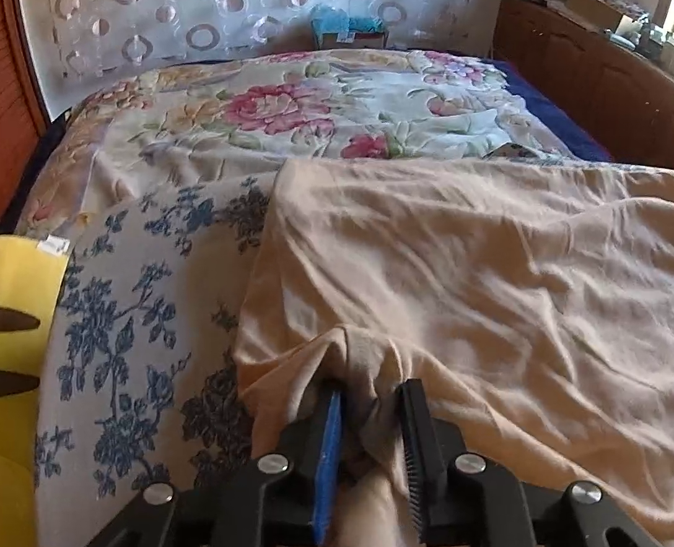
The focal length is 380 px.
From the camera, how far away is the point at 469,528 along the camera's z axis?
6.0 cm

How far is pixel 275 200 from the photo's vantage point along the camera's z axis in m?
0.181

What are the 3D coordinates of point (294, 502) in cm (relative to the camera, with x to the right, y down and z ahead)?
(-1.0, 4.8, 6.9)

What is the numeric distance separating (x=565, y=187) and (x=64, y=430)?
1.115ft

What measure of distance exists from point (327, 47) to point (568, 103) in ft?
3.752

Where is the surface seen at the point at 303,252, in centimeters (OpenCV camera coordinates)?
(-1.5, -0.9, 16.6)

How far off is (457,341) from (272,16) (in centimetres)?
188.1

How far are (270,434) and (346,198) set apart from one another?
0.119m

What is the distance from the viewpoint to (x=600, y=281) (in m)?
0.185

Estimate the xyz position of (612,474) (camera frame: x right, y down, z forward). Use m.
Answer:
(0.116, 0.085, 0.114)

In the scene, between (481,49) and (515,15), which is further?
(481,49)

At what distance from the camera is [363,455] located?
0.115 meters

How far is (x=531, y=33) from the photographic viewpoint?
148.7 cm

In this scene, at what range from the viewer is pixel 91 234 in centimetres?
20.6

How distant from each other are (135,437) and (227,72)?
112.1cm

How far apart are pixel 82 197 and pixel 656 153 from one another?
175.5 centimetres

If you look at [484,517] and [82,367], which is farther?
[82,367]

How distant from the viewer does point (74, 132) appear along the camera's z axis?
77.3cm

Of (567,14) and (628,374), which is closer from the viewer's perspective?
(628,374)

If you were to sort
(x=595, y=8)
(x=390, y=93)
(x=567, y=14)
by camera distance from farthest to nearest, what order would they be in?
1. (x=567, y=14)
2. (x=595, y=8)
3. (x=390, y=93)

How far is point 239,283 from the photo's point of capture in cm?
18.4

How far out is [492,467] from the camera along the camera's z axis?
0.228ft

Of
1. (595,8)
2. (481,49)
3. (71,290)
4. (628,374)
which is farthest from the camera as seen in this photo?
(481,49)
